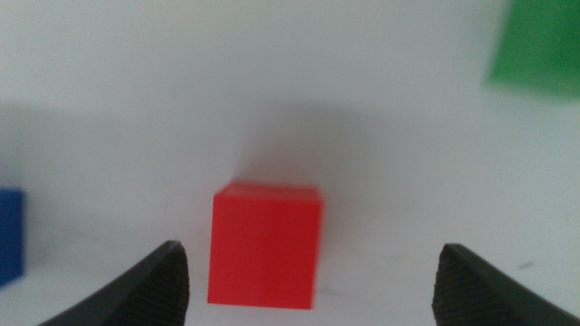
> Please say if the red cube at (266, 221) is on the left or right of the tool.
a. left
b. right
a.
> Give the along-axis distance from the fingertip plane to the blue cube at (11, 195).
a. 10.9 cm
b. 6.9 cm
a.
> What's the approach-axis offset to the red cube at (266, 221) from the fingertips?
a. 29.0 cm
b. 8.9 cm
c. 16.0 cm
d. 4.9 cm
d.
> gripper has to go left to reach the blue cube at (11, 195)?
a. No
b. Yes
b.
